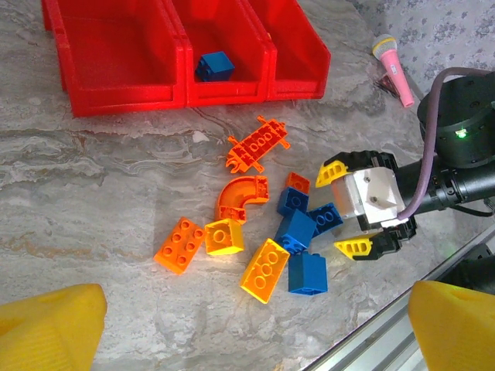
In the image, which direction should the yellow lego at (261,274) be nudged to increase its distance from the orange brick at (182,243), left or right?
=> right
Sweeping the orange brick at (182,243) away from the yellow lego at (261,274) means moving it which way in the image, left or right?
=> left
